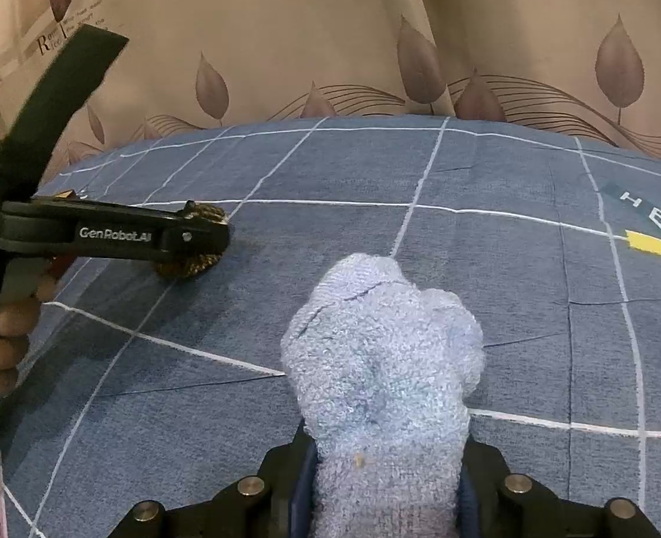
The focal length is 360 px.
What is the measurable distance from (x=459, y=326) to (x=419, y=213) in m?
0.116

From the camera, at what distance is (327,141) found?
311 millimetres

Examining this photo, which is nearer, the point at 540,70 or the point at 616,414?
the point at 616,414

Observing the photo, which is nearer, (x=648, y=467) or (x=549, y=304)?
(x=648, y=467)

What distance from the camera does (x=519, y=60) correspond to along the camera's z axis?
257 millimetres

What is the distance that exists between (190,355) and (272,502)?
10.9 centimetres

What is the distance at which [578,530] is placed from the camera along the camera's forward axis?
48 mm

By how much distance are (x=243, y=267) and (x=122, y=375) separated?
0.295ft

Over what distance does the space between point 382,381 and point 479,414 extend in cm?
5.1

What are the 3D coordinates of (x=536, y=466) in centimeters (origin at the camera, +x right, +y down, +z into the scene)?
(6.8, 6.4, 9.2)

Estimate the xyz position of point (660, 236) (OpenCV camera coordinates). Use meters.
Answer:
(0.205, -0.031, 0.157)

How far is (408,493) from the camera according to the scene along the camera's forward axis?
0.225 feet

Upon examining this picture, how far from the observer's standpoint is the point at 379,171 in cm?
25.3

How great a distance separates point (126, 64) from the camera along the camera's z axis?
40.1 cm

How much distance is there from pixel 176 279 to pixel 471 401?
176mm

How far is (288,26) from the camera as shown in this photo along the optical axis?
0.317m

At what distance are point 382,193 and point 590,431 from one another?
0.181m

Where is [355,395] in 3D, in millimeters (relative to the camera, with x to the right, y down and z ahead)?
(6, 33, 89)

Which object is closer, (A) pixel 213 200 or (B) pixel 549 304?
(B) pixel 549 304

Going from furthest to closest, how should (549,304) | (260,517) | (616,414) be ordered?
(549,304) > (616,414) > (260,517)

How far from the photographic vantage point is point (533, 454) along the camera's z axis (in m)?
0.096

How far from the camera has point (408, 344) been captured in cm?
9.3

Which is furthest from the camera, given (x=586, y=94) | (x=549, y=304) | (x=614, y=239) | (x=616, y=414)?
(x=586, y=94)
